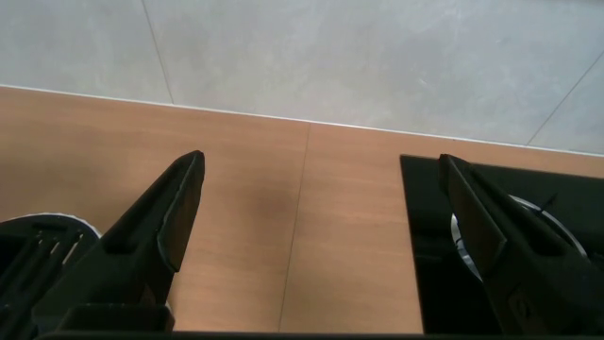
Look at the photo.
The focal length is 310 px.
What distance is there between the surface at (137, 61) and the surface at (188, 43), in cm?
13.1
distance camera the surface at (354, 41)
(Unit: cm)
55.3
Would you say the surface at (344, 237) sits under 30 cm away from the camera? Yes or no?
no
